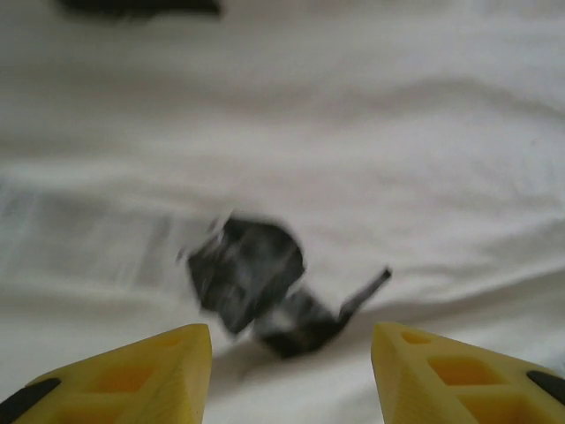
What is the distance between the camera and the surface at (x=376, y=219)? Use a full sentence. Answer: The range from the camera to the surface at (x=376, y=219) is 17.7 cm.
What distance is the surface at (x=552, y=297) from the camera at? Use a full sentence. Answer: The picture puts the surface at (x=552, y=297) at a depth of 24.1 cm.
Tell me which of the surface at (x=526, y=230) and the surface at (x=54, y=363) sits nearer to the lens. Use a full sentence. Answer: Between the surface at (x=526, y=230) and the surface at (x=54, y=363), the lens is nearest to the surface at (x=54, y=363).
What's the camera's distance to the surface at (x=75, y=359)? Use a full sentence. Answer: Judging by eye, the surface at (x=75, y=359) is 16.4 cm from the camera.
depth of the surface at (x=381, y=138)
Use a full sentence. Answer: The surface at (x=381, y=138) sits 16.1 cm from the camera.
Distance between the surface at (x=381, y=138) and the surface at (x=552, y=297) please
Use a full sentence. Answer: The surface at (x=381, y=138) and the surface at (x=552, y=297) are 19.0 cm apart.
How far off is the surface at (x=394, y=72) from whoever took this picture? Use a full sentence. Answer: The estimated depth of the surface at (x=394, y=72) from the camera is 15.1 cm.
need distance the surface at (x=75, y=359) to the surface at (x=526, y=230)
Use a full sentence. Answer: The surface at (x=526, y=230) lies at a distance from the surface at (x=75, y=359) of about 26.1 cm.
